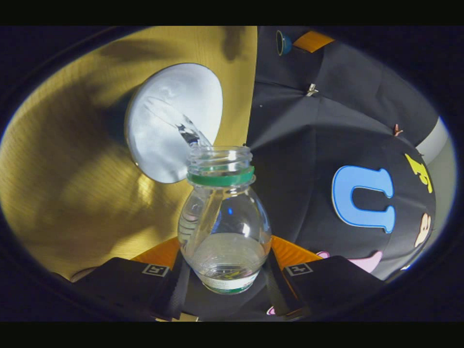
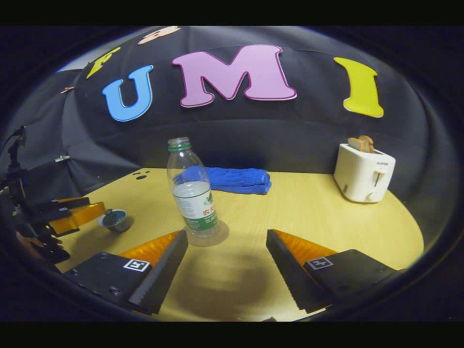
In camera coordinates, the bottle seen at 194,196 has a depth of twenty-four centimetres.
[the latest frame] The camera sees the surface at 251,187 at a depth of forty-eight centimetres.
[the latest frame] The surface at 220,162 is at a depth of sixty-seven centimetres.
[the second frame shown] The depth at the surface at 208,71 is forty-six centimetres.
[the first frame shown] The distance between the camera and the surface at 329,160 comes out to sixty centimetres.
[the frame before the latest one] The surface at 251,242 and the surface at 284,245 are four centimetres apart.
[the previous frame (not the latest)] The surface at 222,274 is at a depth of nine centimetres.
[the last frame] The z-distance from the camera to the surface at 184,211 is twenty-six centimetres.
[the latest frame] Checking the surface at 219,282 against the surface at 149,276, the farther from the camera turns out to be the surface at 219,282.
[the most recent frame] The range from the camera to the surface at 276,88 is forty-six centimetres.
